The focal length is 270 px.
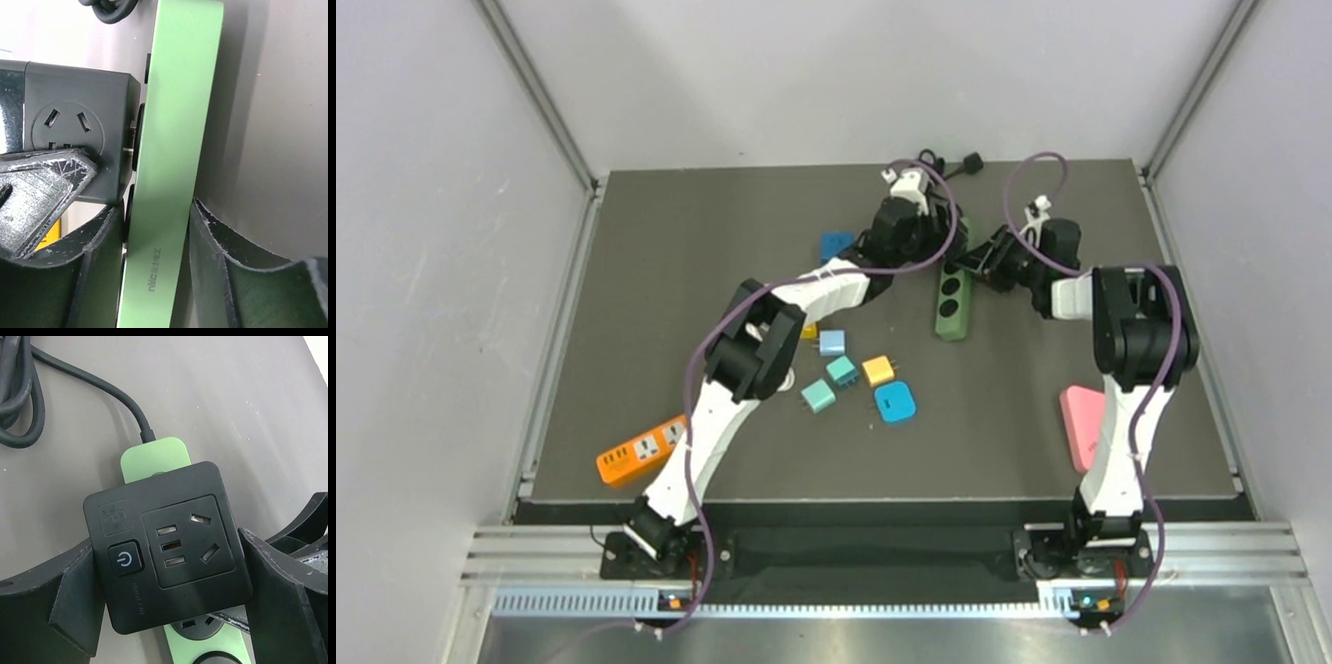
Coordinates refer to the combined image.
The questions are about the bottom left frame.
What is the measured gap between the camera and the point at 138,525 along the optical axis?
0.11 m

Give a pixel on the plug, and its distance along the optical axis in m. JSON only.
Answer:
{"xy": [170, 541], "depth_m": 0.107}

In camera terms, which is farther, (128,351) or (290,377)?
(290,377)

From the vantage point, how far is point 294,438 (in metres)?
0.33

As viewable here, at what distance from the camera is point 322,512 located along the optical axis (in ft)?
0.64

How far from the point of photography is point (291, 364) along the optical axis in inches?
14.85

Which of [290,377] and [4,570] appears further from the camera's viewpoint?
[290,377]

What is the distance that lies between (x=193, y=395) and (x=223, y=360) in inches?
3.07

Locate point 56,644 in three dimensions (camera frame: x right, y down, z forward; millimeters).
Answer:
(-33, 44, 81)

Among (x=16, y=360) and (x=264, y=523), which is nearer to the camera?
(x=16, y=360)

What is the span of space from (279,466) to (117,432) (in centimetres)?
19.0

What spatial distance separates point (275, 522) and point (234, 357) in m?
0.20

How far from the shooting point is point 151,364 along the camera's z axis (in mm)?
244

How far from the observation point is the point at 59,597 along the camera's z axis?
3.26 inches

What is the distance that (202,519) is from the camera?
10.8cm

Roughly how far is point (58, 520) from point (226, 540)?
114 mm

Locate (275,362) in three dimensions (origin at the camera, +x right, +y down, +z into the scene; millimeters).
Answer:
(153, -188, 357)

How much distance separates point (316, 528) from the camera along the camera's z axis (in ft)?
0.64
